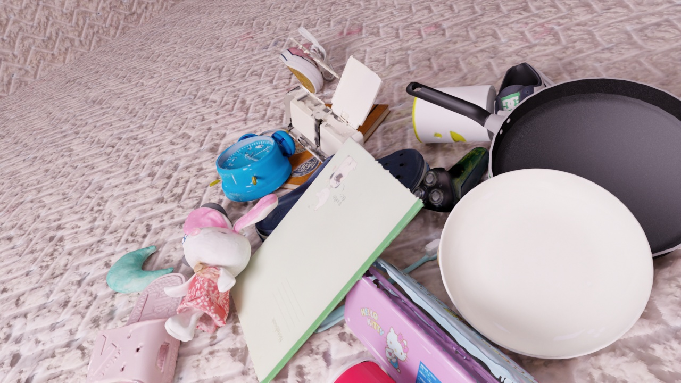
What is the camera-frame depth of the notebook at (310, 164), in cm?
84.1
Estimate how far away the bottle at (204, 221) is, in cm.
71.9
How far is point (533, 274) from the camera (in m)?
0.445
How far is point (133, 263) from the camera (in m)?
0.699
